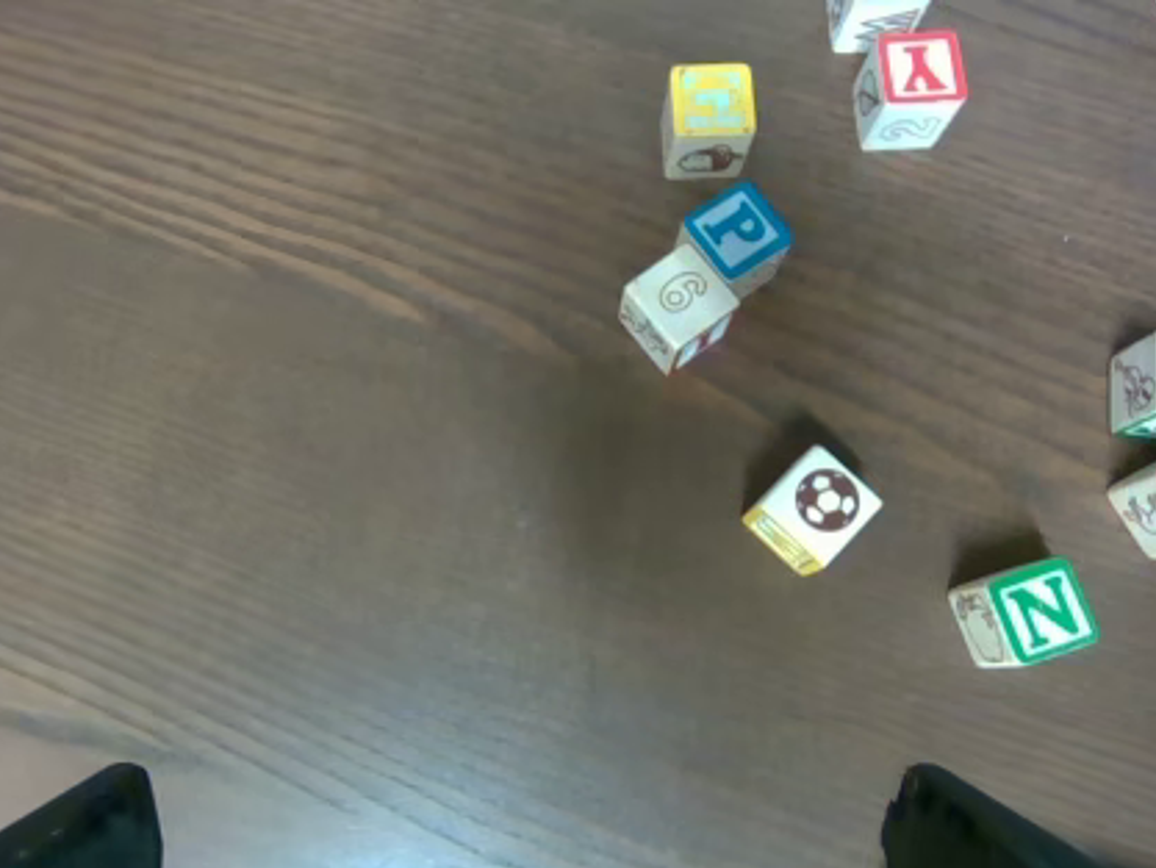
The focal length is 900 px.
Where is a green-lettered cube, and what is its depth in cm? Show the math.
Pixel: (1021, 611)
Edge pixels: (1009, 569), (1040, 661)
Span in pixels = √((1040 - 1009)² + (661 - 569)²) = 97 px
Physical span ≈ 3.1 cm
Distance from the camera = focal length × physical span / span in pixels = 900 × 3.1 / 97 = 28.8 cm
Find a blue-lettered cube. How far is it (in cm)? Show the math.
Pixel: (738, 234)
Edge pixels: (704, 203), (775, 273)
Span in pixels = √((775 - 704)² + (273 - 203)²) = 100 px
Physical span ≈ 3.6 cm
Distance from the camera = focal length × physical span / span in pixels = 900 × 3.6 / 100 = 32.4 cm
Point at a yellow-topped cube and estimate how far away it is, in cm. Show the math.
Pixel: (708, 115)
Edge pixels: (709, 65), (709, 176)
Span in pixels = 176 - 65 = 111 px
Physical span ≈ 4.0 cm
Distance from the camera = focal length × physical span / span in pixels = 900 × 4.0 / 111 = 32.4 cm
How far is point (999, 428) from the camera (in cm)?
33.6
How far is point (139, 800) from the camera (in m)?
0.09
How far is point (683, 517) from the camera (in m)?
0.33
